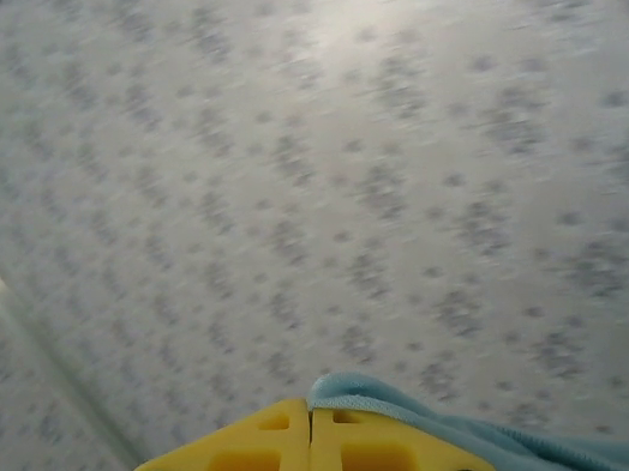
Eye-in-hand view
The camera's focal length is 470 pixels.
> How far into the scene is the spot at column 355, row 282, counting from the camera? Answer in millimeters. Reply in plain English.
451 mm from the camera.
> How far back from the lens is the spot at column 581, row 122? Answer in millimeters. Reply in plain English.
About 316 mm from the camera.
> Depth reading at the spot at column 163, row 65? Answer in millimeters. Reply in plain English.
Roughly 439 mm.
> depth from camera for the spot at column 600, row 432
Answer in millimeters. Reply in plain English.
Roughly 409 mm.
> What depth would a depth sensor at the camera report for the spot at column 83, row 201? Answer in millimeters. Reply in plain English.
Looks like 577 mm.
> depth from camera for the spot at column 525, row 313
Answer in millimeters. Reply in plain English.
Looks like 392 mm.
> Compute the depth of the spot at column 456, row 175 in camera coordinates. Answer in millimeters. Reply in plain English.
Around 367 mm.
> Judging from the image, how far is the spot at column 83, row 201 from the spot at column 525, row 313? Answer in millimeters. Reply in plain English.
Roughly 511 mm in a straight line.
